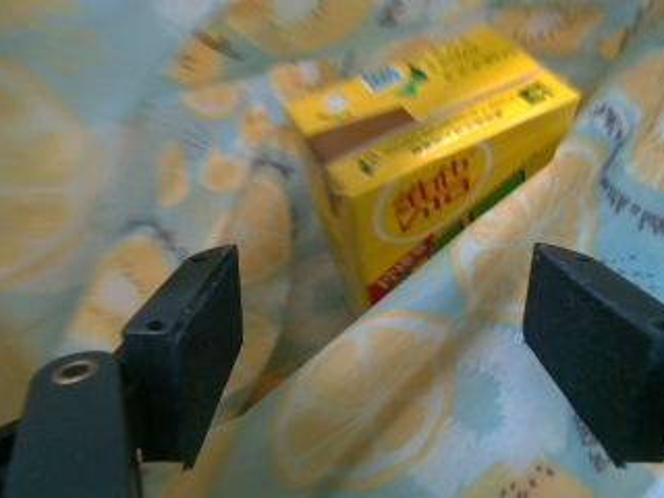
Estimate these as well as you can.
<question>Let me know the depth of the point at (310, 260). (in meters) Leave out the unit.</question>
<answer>0.214</answer>
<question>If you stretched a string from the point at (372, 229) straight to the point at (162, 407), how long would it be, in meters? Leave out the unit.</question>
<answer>0.062</answer>
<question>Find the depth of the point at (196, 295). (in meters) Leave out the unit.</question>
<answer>0.079</answer>
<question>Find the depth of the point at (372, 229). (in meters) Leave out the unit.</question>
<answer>0.111</answer>
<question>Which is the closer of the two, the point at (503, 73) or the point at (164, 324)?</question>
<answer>point at (164, 324)</answer>
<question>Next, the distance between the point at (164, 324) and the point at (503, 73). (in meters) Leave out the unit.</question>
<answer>0.100</answer>
